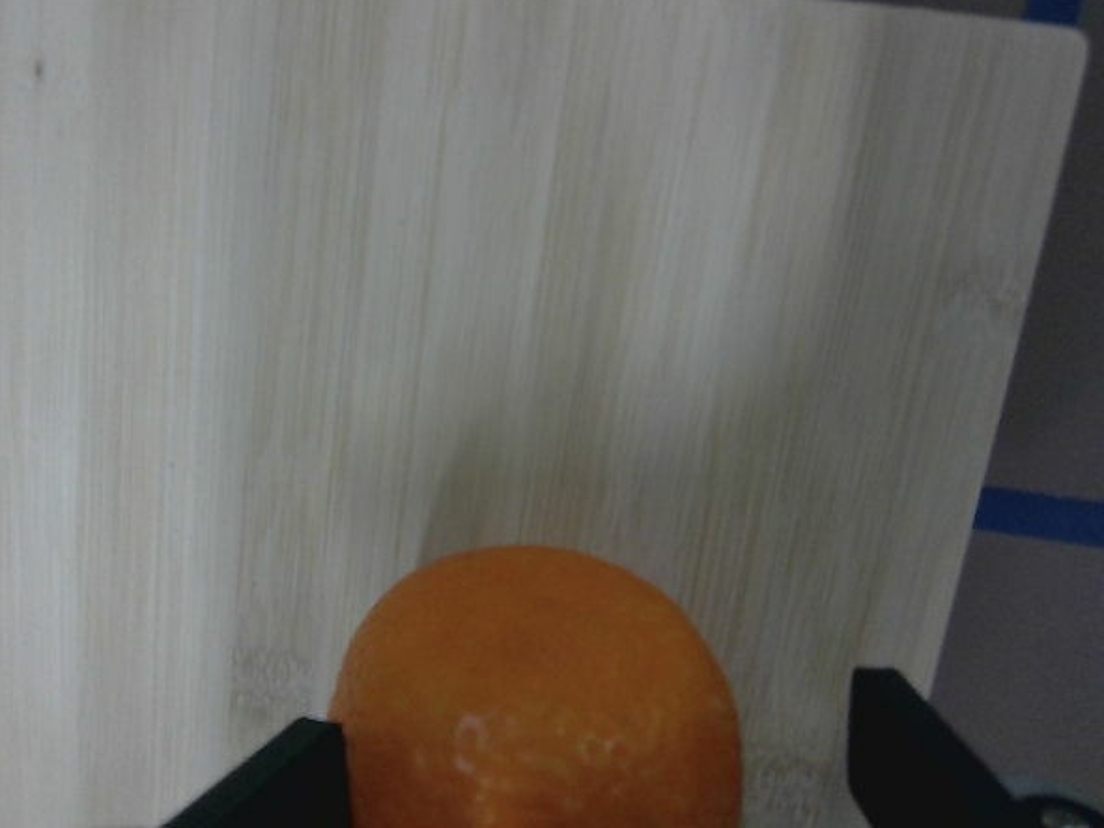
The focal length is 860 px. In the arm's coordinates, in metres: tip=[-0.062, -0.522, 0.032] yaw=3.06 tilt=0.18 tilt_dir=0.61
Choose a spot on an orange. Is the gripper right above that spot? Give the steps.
Orange: pixel (544, 699)
Spot straight below the gripper: (583, 645)
Gap right in the picture: about -0.002 m
Gap up in the picture: about 0.023 m (as if seen from straight overhead; perspective puts the point's pixel below the landing spot)
Picture right, in the arm's axes = (cos(yaw), sin(yaw)) = (cos(3.06), sin(3.06)) = (-0.997, 0.082)
Picture up, in the arm's axes = (-sin(yaw), cos(yaw)) = (-0.082, -0.997)
Move = gap right * picture right + gap up * picture up = -0.002 * (-0.997, 0.082) + 0.023 * (-0.082, -0.997) = (0.000, -0.023) m
New position = tip + move = (-0.062, -0.522) + (0.000, -0.023) = (-0.062, -0.545) m
Length of the move = sqrt(0.000^2 + (-0.023)^2) = 0.023 m
Lined up (within 0.02 m)? 0.023 >= 0.02, so no
